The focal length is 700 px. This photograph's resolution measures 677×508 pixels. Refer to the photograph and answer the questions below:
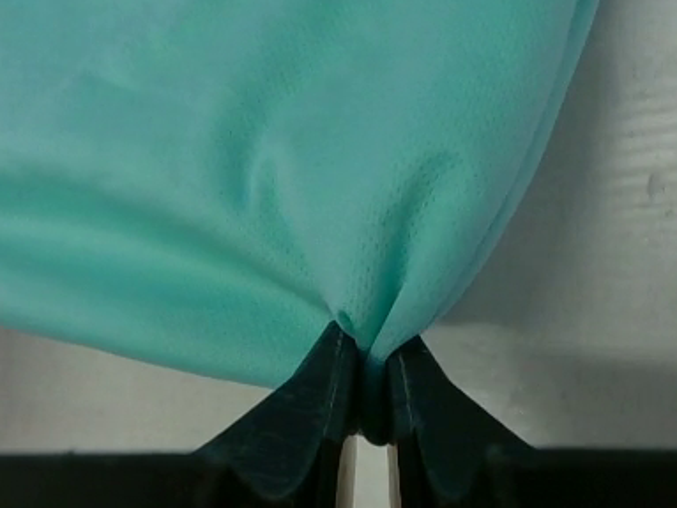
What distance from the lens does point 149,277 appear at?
18.6cm

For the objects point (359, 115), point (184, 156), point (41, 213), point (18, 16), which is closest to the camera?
point (359, 115)

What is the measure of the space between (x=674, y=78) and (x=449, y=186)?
0.064 meters

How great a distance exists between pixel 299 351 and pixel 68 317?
7.6cm

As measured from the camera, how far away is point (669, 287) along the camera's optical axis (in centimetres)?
15.8

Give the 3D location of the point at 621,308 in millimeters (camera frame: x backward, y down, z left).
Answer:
(-163, 13, -68)

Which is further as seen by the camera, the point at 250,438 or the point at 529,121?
the point at 529,121

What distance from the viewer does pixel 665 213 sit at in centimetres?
15.7

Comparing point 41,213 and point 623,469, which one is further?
point 41,213

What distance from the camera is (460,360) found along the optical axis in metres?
0.185

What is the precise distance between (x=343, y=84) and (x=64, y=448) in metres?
0.185

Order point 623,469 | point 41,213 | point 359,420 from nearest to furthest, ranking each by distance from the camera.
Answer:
point 623,469 < point 359,420 < point 41,213

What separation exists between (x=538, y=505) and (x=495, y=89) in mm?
118

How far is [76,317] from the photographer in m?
0.196

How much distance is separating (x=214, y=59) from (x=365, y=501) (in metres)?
0.130

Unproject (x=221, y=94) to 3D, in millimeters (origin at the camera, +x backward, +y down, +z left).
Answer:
(-180, -41, 30)

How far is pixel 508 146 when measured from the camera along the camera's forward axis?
0.447 feet

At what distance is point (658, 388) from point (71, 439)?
20.7 centimetres

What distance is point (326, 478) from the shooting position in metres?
0.078

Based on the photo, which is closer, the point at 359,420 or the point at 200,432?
the point at 359,420

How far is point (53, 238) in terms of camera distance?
0.664 feet

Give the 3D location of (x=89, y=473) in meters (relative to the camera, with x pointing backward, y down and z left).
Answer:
(-0.034, 0.010, 0.012)

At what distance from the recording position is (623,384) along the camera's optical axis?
164 millimetres
